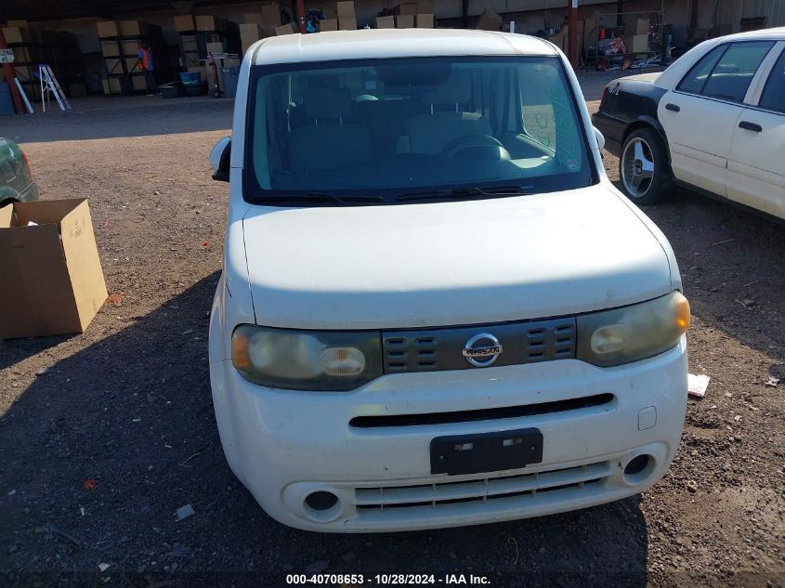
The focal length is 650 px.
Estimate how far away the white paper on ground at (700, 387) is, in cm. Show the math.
Opposite edges: (699, 374), (699, 398)
Actual span ≈ 13.3 cm
Span in the image = 398 − 374 = 24 px
Depth = focal length × actual span / span in the image = 650 × 13.3 / 24 = 360.2 cm
